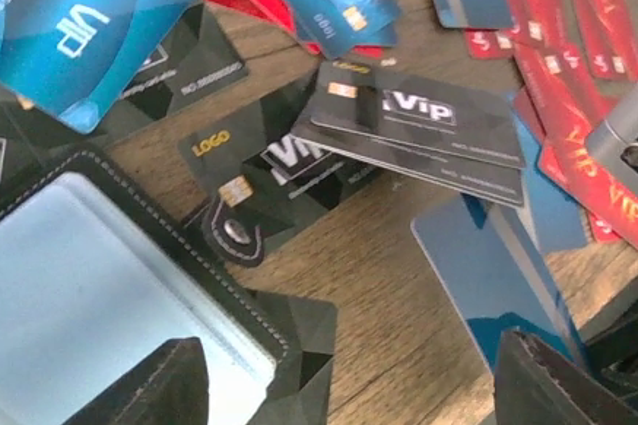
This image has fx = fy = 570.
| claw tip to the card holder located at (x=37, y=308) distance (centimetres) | 11 |
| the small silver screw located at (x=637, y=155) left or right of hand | right |
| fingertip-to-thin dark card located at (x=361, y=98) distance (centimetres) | 14 |
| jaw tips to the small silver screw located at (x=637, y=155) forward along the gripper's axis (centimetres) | 5 |
